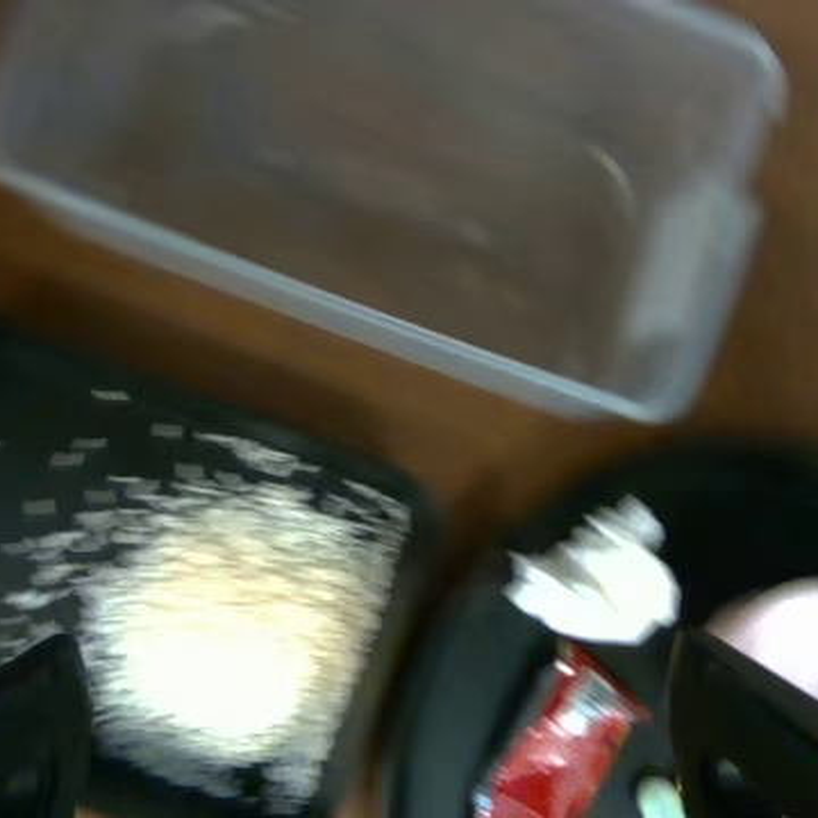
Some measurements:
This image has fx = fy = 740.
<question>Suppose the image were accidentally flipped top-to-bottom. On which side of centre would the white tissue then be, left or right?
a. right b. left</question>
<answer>a</answer>
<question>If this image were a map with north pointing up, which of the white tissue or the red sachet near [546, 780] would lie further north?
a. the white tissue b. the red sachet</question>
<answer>a</answer>
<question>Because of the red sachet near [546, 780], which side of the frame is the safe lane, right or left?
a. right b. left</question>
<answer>b</answer>
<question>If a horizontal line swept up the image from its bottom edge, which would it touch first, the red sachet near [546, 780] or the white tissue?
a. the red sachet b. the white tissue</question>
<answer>a</answer>
